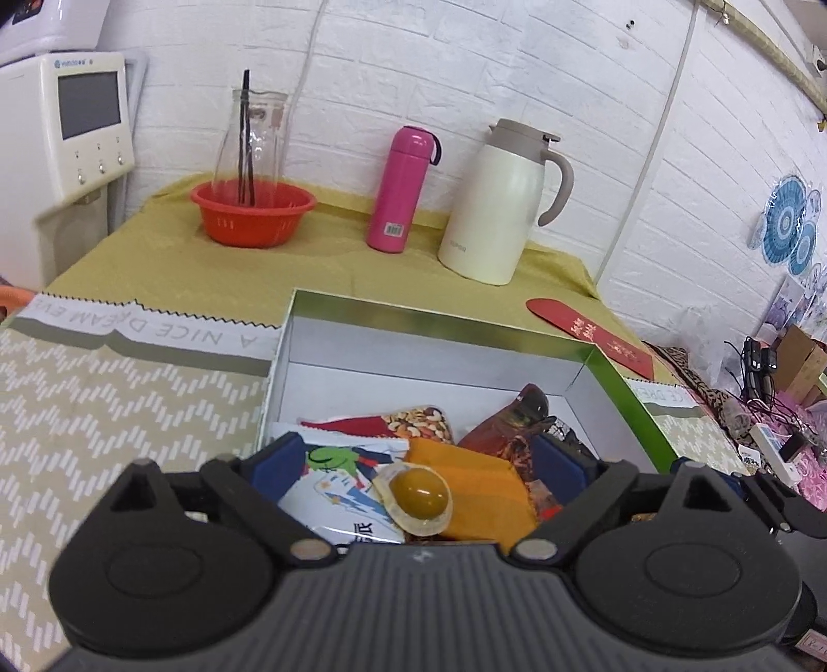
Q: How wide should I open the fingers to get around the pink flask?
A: approx. 6.3 centimeters
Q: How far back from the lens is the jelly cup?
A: approx. 17.8 centimeters
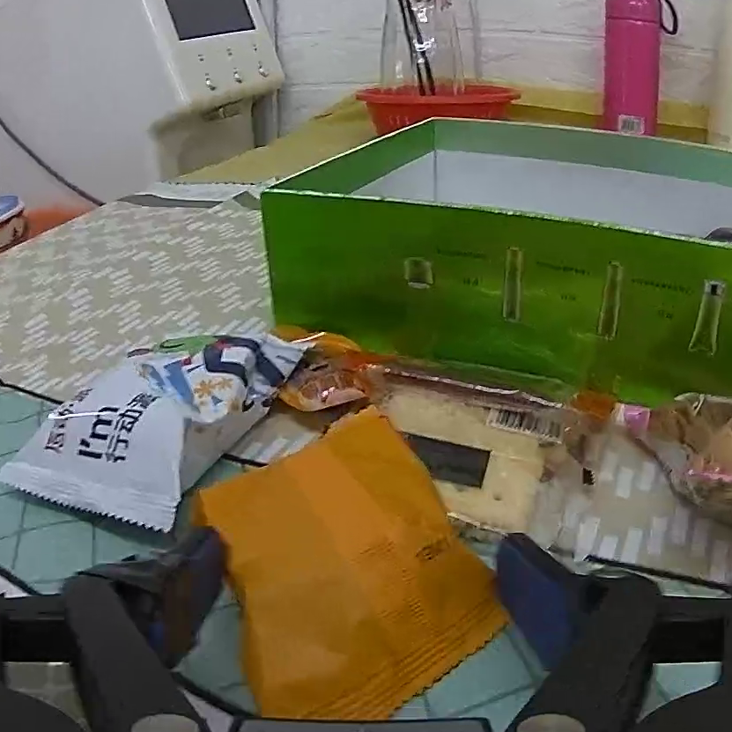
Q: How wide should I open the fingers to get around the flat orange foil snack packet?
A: approx. 5.6 centimeters
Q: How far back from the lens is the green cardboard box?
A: approx. 22.1 centimeters
